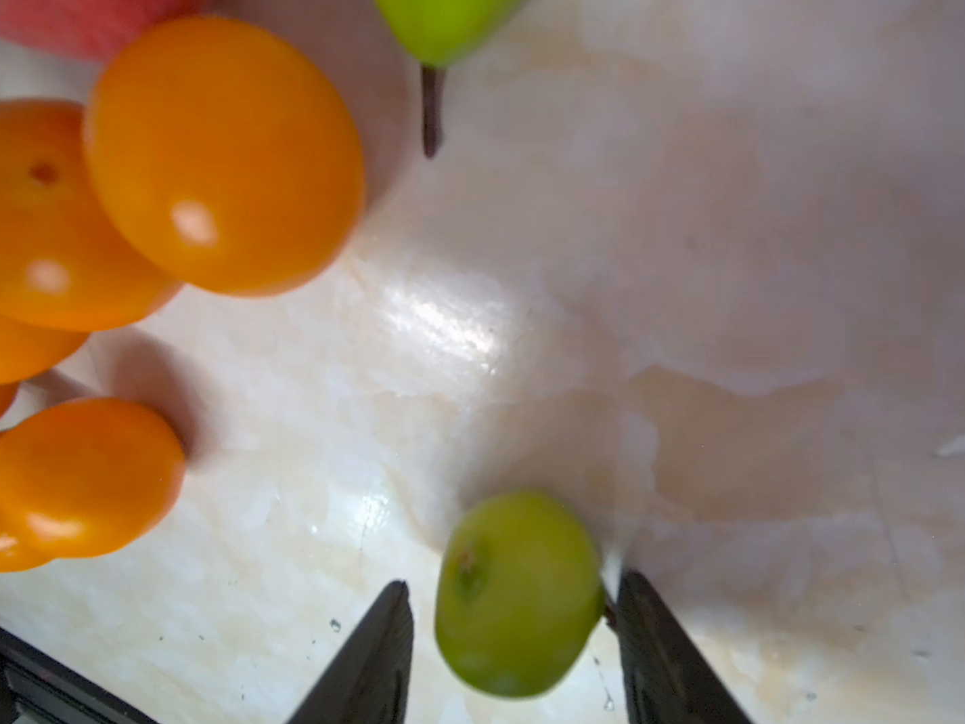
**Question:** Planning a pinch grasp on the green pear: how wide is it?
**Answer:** 1.1 inches

